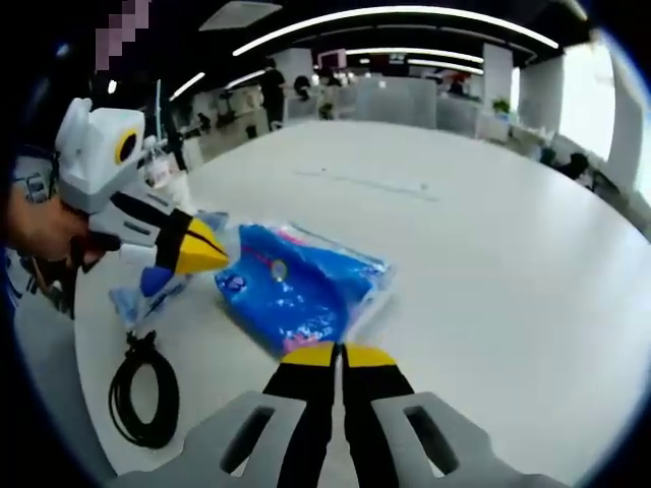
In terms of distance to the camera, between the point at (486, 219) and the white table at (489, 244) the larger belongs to the point at (486, 219).
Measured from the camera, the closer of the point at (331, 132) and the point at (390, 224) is the point at (390, 224).
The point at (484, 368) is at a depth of 4.8 in.
